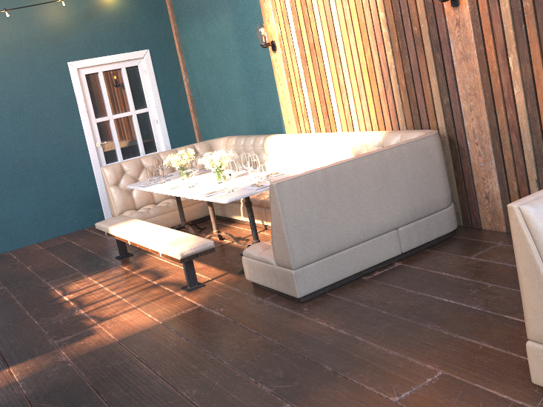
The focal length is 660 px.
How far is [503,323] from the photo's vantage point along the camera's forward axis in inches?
141

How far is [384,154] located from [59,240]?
525cm

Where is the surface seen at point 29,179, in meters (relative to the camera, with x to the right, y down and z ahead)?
(-3.10, -0.32, 8.62)

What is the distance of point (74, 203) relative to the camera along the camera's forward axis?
29.3 ft

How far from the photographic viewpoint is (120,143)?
9.22 m

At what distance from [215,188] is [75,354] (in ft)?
6.13

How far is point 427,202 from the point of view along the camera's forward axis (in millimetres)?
5037

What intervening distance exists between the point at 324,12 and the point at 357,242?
2.59m

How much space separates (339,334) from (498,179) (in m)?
1.93

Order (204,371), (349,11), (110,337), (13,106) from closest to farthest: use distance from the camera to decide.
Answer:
(204,371) < (110,337) < (349,11) < (13,106)

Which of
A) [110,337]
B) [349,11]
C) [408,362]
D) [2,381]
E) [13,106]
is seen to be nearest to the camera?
[408,362]

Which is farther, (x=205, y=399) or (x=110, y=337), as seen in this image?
(x=110, y=337)

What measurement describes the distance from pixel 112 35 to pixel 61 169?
195 centimetres

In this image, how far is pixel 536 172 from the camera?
463cm

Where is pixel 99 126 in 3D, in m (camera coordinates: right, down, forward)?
(-2.34, -1.06, 9.06)

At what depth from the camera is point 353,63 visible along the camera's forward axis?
6.06 meters

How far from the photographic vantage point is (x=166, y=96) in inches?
371

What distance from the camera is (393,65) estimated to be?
558 cm

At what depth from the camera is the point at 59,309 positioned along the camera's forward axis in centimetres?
565

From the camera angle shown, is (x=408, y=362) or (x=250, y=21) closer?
(x=408, y=362)

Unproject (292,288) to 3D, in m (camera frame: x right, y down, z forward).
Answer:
(0.15, 0.58, 4.53)

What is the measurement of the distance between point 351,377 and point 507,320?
942mm

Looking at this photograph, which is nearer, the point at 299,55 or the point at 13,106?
the point at 299,55
